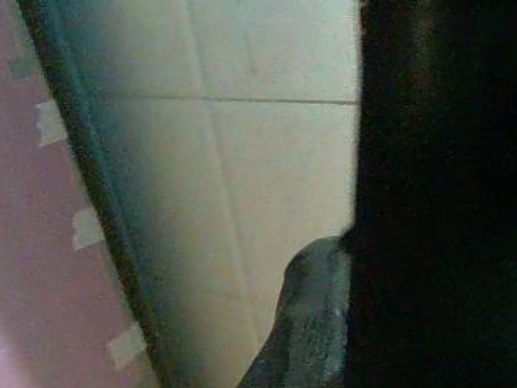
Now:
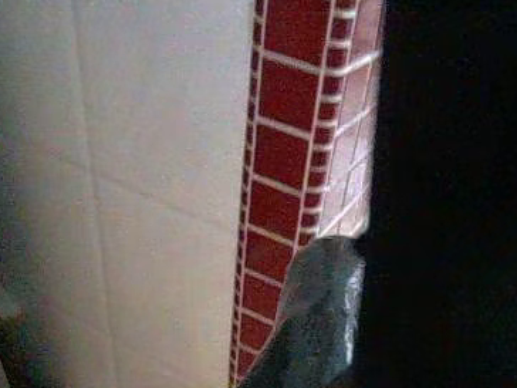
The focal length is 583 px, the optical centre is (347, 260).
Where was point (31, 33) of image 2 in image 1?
[204, 205]
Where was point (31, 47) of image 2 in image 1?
[205, 216]
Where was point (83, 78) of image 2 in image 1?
[247, 232]
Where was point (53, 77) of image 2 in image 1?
[223, 236]
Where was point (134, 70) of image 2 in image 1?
[288, 218]
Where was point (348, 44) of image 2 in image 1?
hidden
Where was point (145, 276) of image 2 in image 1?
out of view
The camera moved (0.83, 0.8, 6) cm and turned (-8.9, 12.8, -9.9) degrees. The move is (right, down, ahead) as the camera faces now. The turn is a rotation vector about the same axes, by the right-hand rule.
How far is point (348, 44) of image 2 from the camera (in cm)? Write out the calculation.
Same point in image 1: hidden, so can't triangulate
Estimated depth ≈ 40.9 cm
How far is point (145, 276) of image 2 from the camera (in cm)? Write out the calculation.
Same point in image 1: out of view, so can't triangulate
Estimated depth ≈ 61.9 cm
